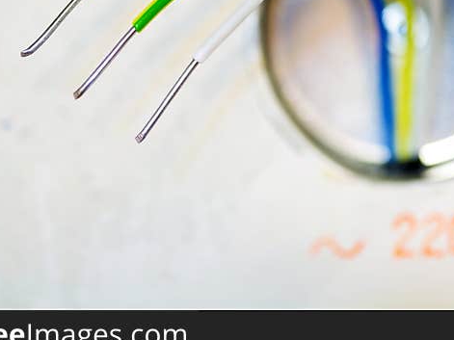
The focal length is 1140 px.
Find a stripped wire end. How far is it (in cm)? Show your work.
Location: (167, 100)
Edge pixels: (137, 142), (196, 61)
Size in the image = sqrt((196 - 137)^2 + (142 - 61)^2) = 100 px
Actual size ≈ 1.7 cm
Distance from the camera = focal length * actual size / size in the image = 1140 * 1.7 / 100 = 19.4 cm
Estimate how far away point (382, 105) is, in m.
0.229
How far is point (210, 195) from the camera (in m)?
0.224
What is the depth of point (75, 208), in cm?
22.3
